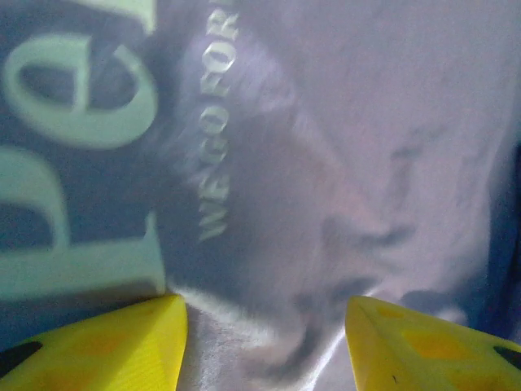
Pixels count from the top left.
- In the wrist cam, what up/down offset separates the end effector's pointing axis from the fabric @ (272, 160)? Give it in inches.
- 1.3 inches up
- What distance along the pointing axis separates the jaws from the fabric? Give it in inches.
- 1.4 inches
